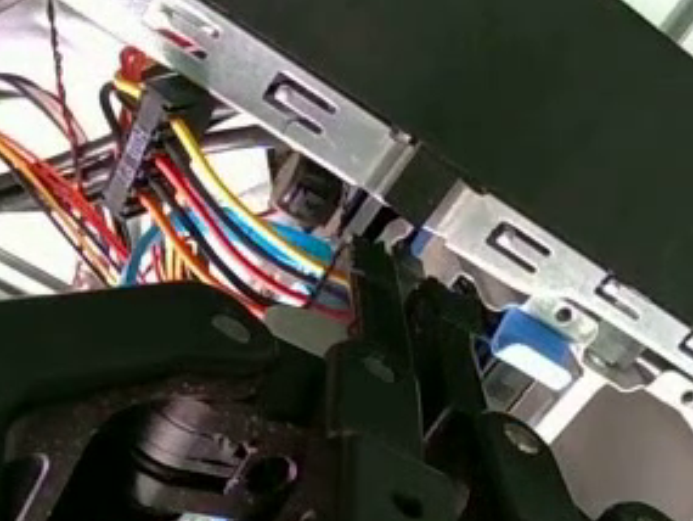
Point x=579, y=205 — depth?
6.8 inches
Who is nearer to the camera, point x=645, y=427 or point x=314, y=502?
point x=314, y=502
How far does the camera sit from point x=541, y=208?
6.7 inches
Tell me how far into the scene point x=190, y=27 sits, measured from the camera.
6.3 inches
